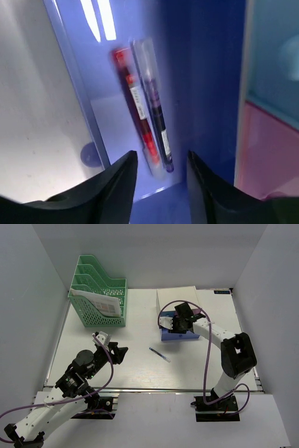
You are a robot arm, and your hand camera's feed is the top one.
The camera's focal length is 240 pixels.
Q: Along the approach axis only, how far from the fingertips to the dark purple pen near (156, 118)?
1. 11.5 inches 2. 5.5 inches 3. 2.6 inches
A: 3
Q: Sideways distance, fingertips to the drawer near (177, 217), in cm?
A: Right by 1.3 centimetres
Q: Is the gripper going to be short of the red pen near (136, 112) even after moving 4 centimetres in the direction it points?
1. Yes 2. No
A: 1
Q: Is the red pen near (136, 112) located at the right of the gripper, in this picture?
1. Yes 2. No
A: 2
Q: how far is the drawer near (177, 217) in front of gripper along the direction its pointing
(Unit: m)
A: 0.005 metres
